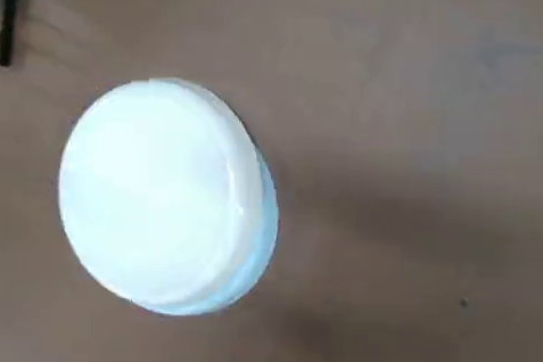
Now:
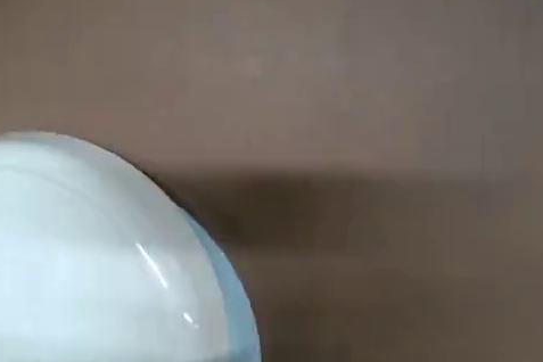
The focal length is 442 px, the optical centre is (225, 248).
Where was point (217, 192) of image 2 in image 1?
[276, 139]
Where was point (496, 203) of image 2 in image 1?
[430, 183]
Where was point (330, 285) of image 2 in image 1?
[325, 208]
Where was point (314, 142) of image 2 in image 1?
[337, 124]
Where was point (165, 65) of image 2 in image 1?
[266, 60]
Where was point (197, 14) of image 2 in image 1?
[291, 36]
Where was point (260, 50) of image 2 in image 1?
[320, 65]
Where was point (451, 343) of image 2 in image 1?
[385, 259]
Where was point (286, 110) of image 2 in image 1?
[326, 102]
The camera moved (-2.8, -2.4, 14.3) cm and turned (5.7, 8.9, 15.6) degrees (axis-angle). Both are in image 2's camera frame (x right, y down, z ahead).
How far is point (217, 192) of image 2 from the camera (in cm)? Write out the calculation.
In image 1: (276, 139)
Lens distortion: small
With the camera's turn undone = (276, 139) rotated by (-5.7, -8.9, -15.6) degrees = (183, 184)
Shift in x = 183 - 217 = -34 px
Pixels from centre = 183 - 225 = -42 px
Depth = (focal length * move right - pixels from centre * move ahead) / shift = (442 * (-2.8) - (-42) * 14.3) / (-34) = (-1237.6 - (-600.6)) / (-34) = -637 / (-34) = 18.7 cm
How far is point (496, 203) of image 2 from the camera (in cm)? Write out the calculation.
In image 1: (430, 183)
Lens distortion: small
With the camera's turn undone = (430, 183) rotated by (-5.7, -8.9, -15.6) degrees = (333, 189)
Shift in x = 333 - 496 = -163 px
Pixels from centre = 333 - 225 = 108 px
Depth = (focal length * move right - pixels from centre * move ahead) / shift = (442 * (-2.8) - 108 * 14.3) / (-163) = (-1237.6 - 1544.4) / (-163) = -2782 / (-163) = 17.1 cm
